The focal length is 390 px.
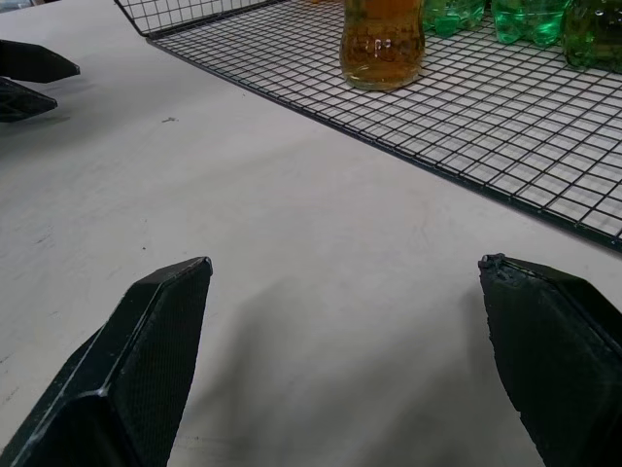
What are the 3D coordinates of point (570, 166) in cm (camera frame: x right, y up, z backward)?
(11.4, 2.9, -16.6)

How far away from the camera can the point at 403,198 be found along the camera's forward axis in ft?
0.532

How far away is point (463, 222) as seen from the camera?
0.147m

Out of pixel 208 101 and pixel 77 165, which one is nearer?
pixel 77 165

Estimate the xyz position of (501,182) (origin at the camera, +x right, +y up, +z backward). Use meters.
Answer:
(0.081, 0.022, -0.163)

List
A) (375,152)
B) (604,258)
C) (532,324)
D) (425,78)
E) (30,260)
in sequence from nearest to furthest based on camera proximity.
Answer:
(532,324) → (604,258) → (30,260) → (375,152) → (425,78)

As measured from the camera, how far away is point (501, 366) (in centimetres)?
8.6

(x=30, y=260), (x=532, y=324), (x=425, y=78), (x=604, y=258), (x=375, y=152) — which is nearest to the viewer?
(x=532, y=324)

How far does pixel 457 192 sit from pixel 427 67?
5.94 inches

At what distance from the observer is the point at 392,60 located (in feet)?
0.778

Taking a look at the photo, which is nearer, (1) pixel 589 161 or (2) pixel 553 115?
(1) pixel 589 161

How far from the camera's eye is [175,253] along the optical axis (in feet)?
0.505

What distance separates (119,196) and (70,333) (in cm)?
8.1

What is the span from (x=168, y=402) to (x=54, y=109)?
0.292m

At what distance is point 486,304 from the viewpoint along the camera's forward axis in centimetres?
9.6

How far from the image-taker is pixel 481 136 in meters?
0.192

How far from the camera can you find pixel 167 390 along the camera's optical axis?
0.072 metres

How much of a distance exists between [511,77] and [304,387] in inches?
9.34

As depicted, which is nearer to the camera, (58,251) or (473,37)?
(58,251)

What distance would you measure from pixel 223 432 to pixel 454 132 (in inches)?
6.86

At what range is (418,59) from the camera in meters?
0.241

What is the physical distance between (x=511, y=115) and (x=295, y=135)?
4.61 inches

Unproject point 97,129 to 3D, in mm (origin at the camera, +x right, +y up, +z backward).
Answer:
(-138, 68, -250)
